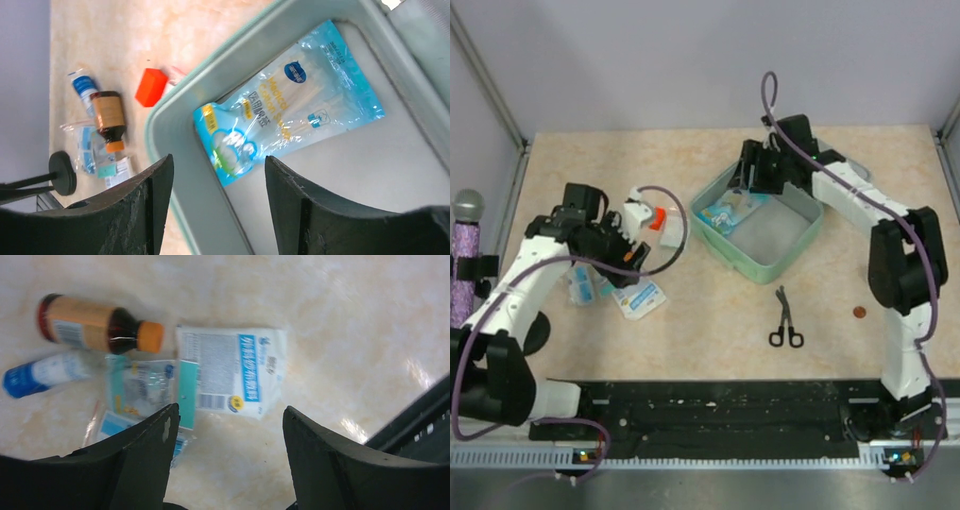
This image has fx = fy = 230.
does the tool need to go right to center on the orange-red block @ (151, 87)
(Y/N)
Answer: N
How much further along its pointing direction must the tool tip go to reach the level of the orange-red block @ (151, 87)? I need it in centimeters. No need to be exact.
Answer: 17
